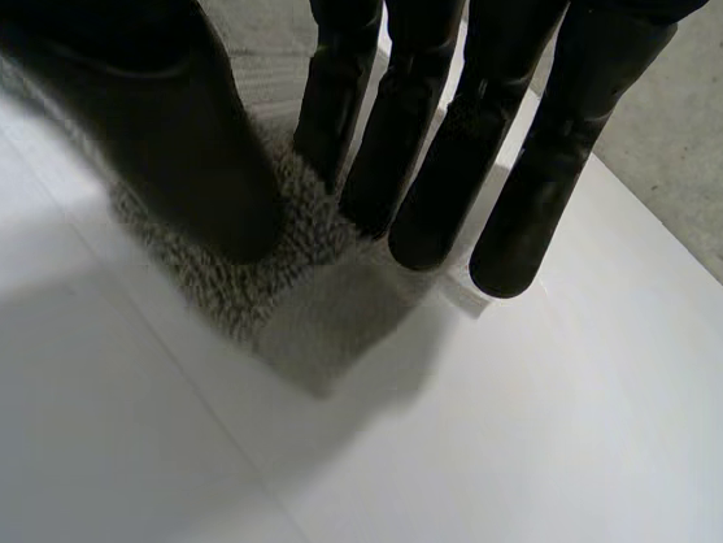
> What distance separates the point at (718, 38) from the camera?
47.3 centimeters.
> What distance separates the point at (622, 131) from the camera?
53.5 centimeters.
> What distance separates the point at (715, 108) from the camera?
48.9 centimeters.
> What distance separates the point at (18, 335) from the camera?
11.5 centimeters.
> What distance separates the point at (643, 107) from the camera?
51.9 centimeters.
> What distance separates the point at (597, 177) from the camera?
50.4 centimeters.
